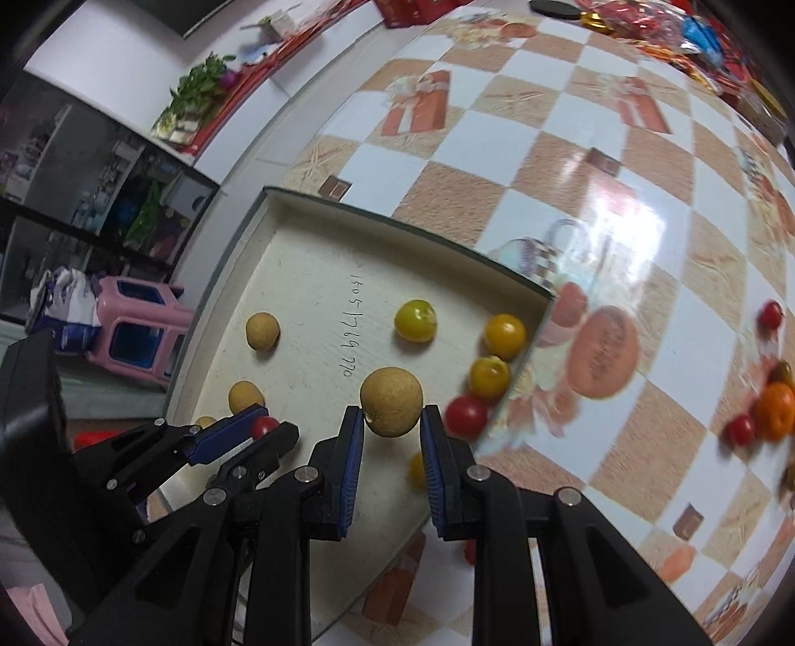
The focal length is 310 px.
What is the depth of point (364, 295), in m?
0.184
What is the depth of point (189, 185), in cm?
100.9
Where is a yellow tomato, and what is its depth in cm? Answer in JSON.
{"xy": [503, 333], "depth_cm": 13.8}
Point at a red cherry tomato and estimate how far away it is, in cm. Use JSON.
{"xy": [465, 413], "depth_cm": 14.0}
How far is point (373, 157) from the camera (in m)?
0.207
